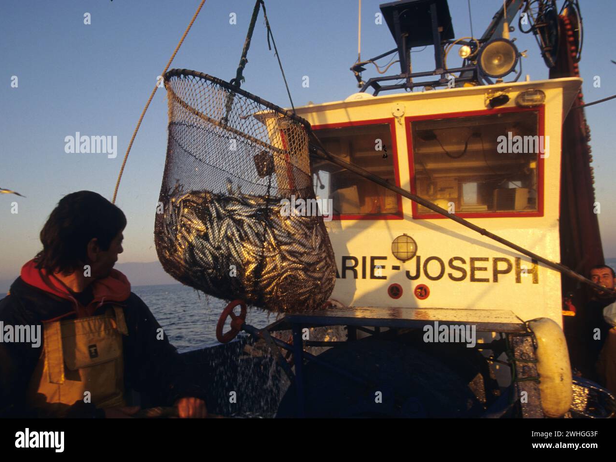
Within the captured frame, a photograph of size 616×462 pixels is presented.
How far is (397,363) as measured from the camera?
10.6ft

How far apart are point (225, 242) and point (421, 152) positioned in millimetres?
2681

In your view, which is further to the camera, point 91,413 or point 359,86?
point 359,86

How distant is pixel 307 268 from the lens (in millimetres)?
3260

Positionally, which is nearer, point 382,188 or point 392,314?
point 392,314

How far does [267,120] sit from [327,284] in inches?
67.4

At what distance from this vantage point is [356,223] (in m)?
4.86

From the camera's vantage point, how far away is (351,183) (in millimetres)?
5100

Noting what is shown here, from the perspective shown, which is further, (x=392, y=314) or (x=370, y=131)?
(x=370, y=131)

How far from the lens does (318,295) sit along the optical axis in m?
3.51

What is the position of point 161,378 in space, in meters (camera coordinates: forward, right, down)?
(2.72, -0.92, 0.93)

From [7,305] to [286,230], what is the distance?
1.72m

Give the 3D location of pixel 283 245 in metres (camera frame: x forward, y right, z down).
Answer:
(3.10, -0.18, 0.11)

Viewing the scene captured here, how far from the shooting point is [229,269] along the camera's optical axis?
2.97 meters

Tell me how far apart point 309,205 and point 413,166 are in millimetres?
1729

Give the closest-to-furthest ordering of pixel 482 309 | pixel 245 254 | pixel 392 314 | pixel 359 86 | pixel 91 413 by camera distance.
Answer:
pixel 91 413 < pixel 245 254 < pixel 392 314 < pixel 482 309 < pixel 359 86

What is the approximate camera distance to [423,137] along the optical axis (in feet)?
15.3

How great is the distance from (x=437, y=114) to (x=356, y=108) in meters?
0.86

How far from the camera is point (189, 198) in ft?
9.94

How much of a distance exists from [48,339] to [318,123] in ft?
11.4

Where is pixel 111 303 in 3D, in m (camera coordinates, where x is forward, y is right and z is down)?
(2.58, -1.18, 0.43)

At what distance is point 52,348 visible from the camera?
230 cm

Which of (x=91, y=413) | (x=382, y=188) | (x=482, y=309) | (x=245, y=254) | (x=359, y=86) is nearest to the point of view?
(x=91, y=413)
